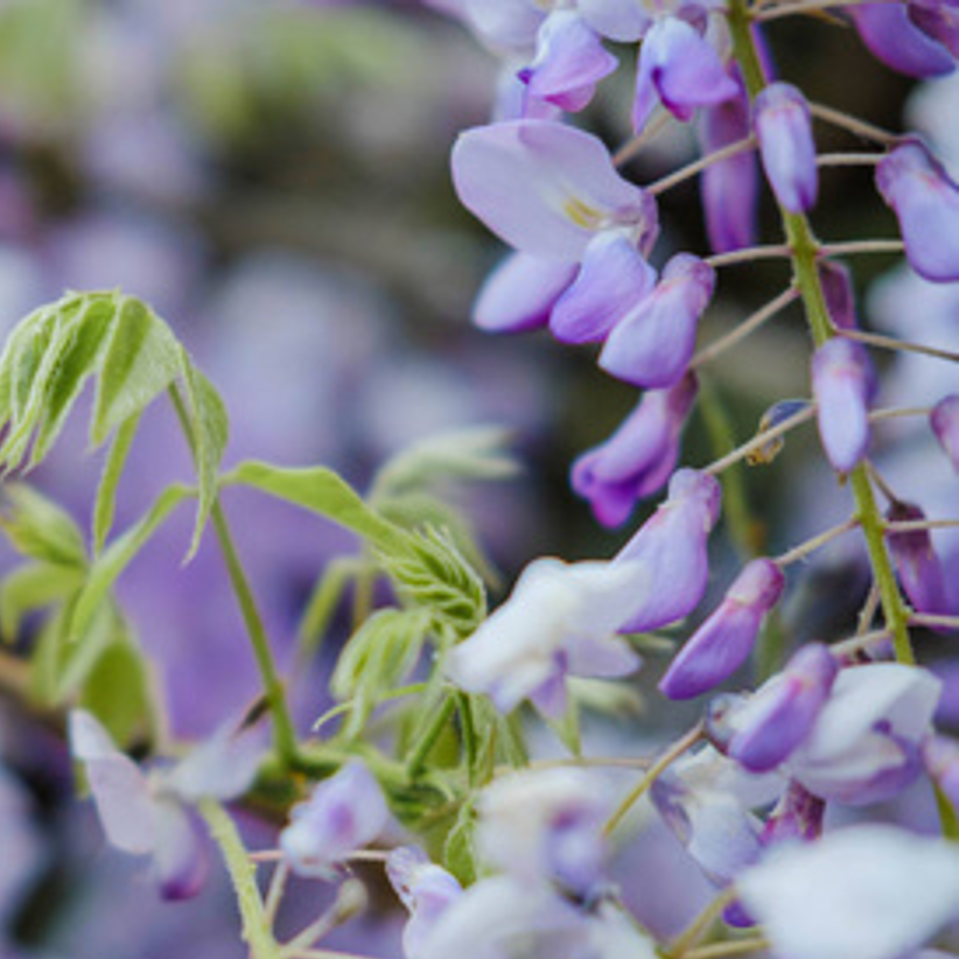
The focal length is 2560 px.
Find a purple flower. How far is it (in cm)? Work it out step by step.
Position in the image: (547, 187)
Edges: (453, 155), (656, 229)
Size in pixels = √((656 - 453)² + (229 - 155)²) = 216 px
True size ≈ 1.9 cm
Depth = focal length · true size / size in pixels = 2560 · 1.9 / 216 = 22.5 cm
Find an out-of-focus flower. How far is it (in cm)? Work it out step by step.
Position in the image: (554, 635)
Edges: (463, 687), (649, 575)
Size in pixels = √((649 - 463)² + (687 - 575)²) = 217 px
True size ≈ 1.8 cm
Depth = focal length · true size / size in pixels = 2560 · 1.8 / 217 = 21.2 cm
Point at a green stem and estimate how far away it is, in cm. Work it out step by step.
Position in the image: (250, 614)
Edges: (173, 386), (295, 761)
Size in pixels = √((295 - 173)² + (761 - 386)²) = 394 px
True size ≈ 3.9 cm
Depth = focal length · true size / size in pixels = 2560 · 3.9 / 394 = 25.3 cm
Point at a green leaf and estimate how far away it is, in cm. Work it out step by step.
Position in the image: (320, 498)
Edges: (239, 463), (404, 537)
Size in pixels = √((404 - 239)² + (537 - 463)²) = 181 px
True size ≈ 1.7 cm
Depth = focal length · true size / size in pixels = 2560 · 1.7 / 181 = 24.0 cm
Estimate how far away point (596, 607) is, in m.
0.21
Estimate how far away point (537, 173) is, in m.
0.22
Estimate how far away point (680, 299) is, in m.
0.22
